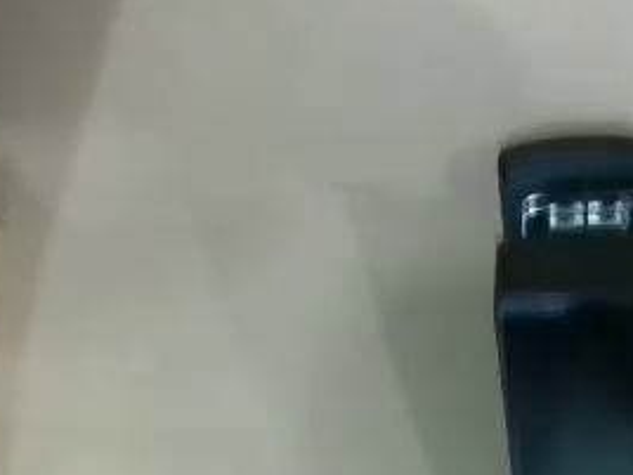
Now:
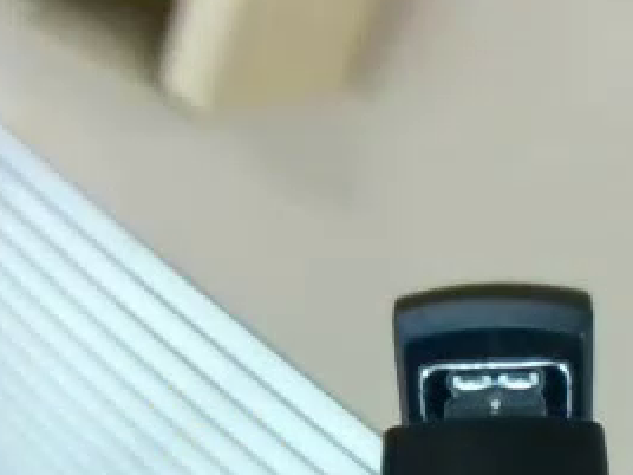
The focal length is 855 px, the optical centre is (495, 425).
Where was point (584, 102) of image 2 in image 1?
out of view
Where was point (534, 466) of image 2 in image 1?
on the gripper
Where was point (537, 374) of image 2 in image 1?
moved
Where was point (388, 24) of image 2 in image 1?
out of view
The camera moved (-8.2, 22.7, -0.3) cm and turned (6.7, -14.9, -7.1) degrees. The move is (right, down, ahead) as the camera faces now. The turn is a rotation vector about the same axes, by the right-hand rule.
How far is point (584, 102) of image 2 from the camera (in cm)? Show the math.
In image 1: out of view, so can't triangulate
Depth ≈ 27.8 cm
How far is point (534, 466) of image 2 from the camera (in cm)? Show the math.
In image 1: it moves with the camera, so can't triangulate
Depth ≈ 9.5 cm
